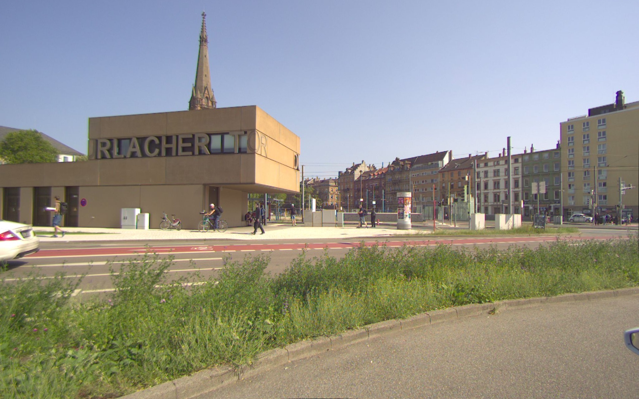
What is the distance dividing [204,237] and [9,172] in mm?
20408

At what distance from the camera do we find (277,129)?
24079 mm

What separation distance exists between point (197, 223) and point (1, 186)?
1728cm

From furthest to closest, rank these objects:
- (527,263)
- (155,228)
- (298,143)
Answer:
(298,143) > (155,228) > (527,263)

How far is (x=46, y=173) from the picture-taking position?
23.9m

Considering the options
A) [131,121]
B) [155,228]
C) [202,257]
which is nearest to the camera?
[202,257]

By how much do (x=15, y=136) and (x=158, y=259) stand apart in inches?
3857

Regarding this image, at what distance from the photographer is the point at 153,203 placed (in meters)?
21.8

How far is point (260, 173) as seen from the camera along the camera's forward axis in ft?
69.6

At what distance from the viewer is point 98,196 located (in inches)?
896

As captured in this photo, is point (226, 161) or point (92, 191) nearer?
point (226, 161)

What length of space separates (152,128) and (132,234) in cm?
918

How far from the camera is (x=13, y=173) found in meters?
24.8

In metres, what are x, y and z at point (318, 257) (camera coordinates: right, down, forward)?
(-0.11, 1.63, 10.07)

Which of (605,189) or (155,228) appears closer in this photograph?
(155,228)

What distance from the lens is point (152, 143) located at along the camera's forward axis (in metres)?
22.2

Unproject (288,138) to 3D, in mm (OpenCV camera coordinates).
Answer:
(-2697, -4905, 26538)

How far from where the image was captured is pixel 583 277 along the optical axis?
5882 millimetres

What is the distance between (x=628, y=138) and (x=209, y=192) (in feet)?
283

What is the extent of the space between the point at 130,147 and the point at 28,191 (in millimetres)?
9513

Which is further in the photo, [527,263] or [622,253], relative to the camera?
[622,253]

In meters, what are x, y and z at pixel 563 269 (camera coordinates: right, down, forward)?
(4.00, 1.07, 5.42)

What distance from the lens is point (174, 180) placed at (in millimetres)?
21456
